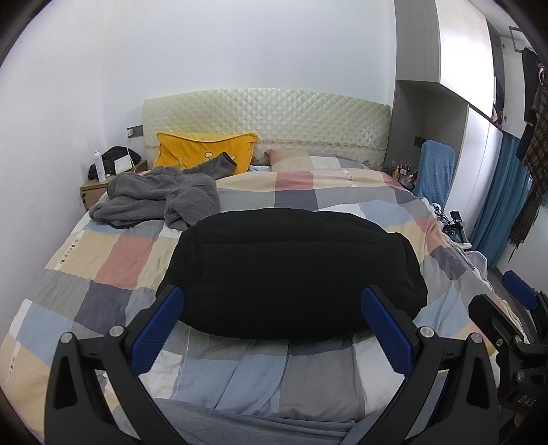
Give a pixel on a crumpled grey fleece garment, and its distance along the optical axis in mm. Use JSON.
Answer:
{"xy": [158, 198], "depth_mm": 742}

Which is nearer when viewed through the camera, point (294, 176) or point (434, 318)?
point (434, 318)

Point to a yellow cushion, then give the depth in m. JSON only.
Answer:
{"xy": [202, 150], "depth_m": 1.141}

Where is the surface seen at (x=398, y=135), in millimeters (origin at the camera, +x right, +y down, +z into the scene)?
(961, -678, 1272)

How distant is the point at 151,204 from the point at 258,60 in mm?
1110

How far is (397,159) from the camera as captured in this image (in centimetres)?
137.5

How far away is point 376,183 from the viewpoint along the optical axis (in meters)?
1.015

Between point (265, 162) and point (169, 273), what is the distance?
3.645ft

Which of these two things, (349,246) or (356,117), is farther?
(356,117)

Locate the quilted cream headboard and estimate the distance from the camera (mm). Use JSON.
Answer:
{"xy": [274, 116], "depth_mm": 1194}

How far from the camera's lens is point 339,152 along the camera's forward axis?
1.320m

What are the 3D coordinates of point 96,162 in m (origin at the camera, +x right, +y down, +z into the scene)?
(-1.126, -0.401, 0.958)

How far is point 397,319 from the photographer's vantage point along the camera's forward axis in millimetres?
72

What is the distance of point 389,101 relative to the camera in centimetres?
117.5

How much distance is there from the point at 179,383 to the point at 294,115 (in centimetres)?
138.1

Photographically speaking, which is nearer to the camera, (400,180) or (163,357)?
(163,357)

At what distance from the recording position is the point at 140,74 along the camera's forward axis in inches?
39.08

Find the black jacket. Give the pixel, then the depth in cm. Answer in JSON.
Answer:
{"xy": [291, 274], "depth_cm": 34.8}

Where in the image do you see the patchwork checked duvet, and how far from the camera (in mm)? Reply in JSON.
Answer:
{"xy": [113, 259], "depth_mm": 525}

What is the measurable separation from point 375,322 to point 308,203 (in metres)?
0.788

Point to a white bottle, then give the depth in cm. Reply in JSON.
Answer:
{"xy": [99, 166], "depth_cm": 98.9}

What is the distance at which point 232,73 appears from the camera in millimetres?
1091

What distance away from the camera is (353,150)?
1.315 metres
